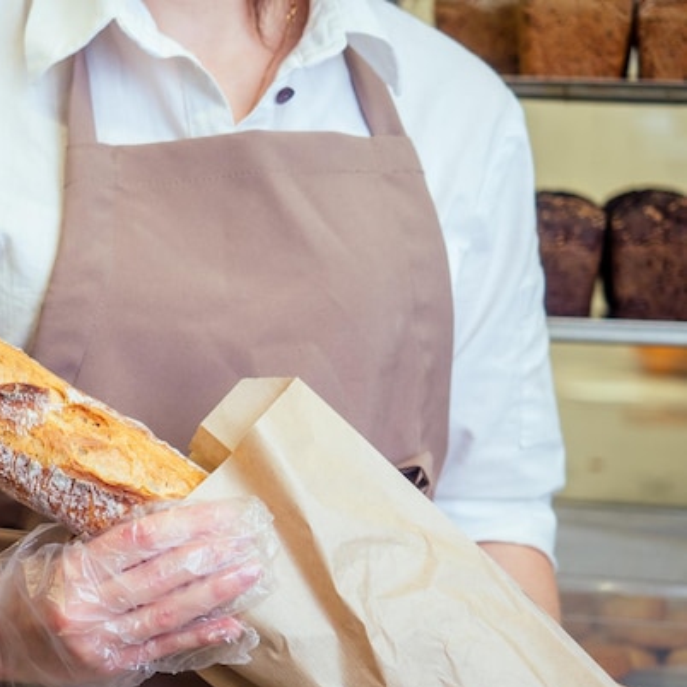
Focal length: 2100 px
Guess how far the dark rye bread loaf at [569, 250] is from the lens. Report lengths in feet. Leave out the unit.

6.1

